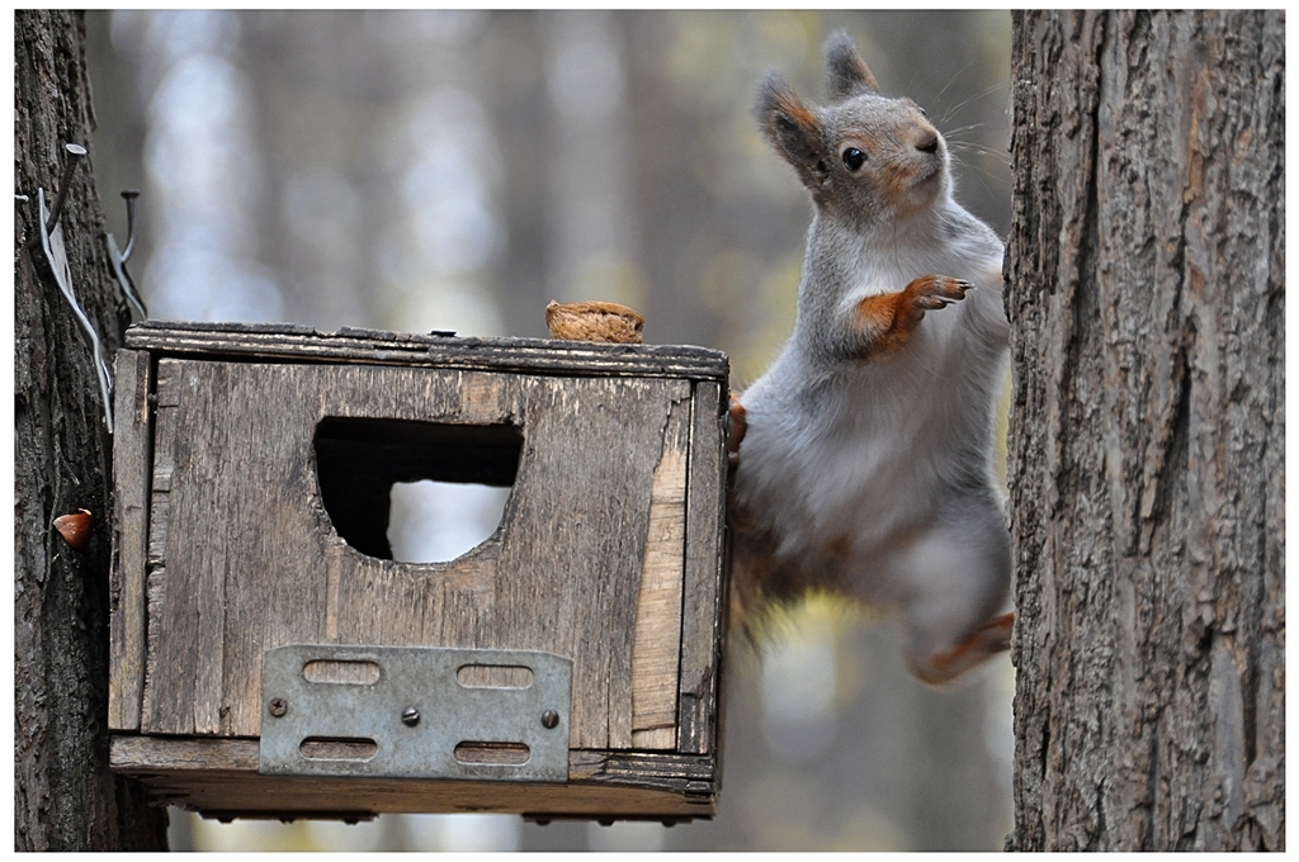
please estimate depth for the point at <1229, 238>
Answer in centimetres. 69.5 cm
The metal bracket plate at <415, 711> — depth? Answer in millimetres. 786 mm
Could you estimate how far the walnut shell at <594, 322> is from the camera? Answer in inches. 32.8 in
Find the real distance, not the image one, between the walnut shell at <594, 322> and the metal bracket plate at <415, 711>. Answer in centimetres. 16.8 cm
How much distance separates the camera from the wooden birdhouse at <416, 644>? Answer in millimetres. 792 mm
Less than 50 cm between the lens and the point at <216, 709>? no
